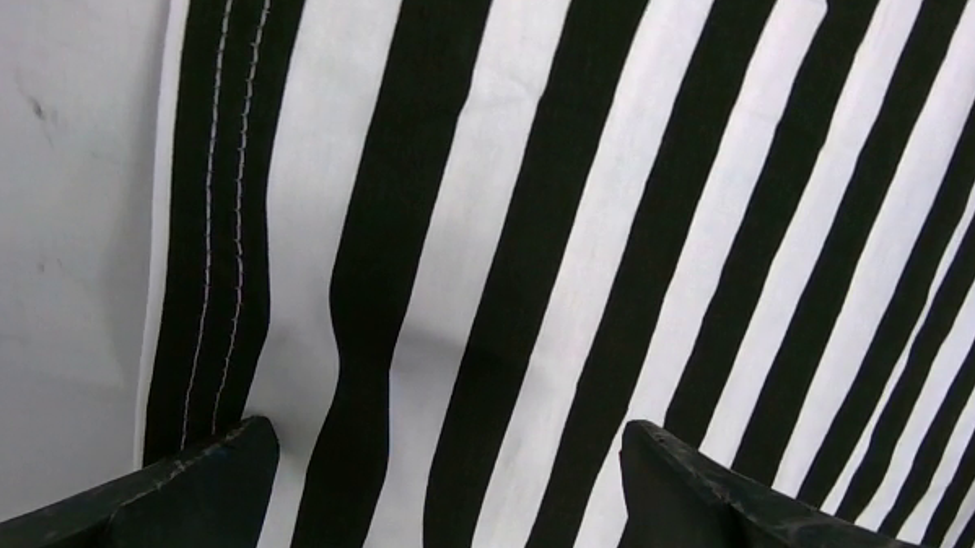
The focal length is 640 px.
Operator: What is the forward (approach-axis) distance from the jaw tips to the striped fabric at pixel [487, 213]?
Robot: 1.8in
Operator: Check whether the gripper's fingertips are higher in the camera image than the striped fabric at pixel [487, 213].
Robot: no
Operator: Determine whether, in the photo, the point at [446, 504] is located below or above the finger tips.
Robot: below
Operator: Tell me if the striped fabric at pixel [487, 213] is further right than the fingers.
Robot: yes
